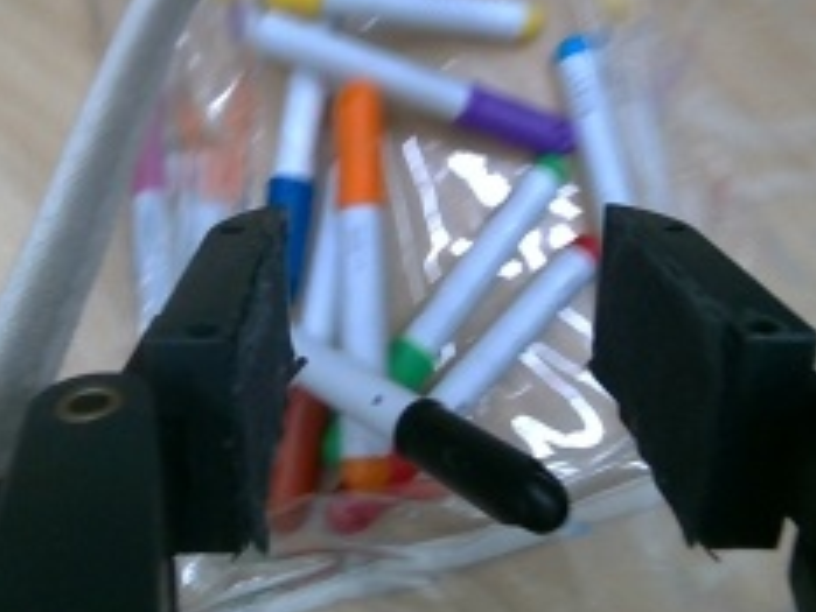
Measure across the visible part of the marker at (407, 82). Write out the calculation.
Real size ≈ 12.5 cm
Edge pixels: (251, 26), (574, 143)
Apparent size = sqrt((574 - 251)^2 + (143 - 26)^2) = 344 px
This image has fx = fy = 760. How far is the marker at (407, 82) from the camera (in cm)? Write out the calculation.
Distance from the camera = focal length * real size / apparent size = 760 * 12.5 / 344 = 27.6 cm
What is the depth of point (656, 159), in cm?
30.1
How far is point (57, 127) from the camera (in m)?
0.28
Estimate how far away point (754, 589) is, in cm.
26.3
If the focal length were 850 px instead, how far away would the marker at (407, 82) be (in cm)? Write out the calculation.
Distance from the camera = focal length * real size / apparent size = 850 * 12.5 / 344 = 30.9 cm
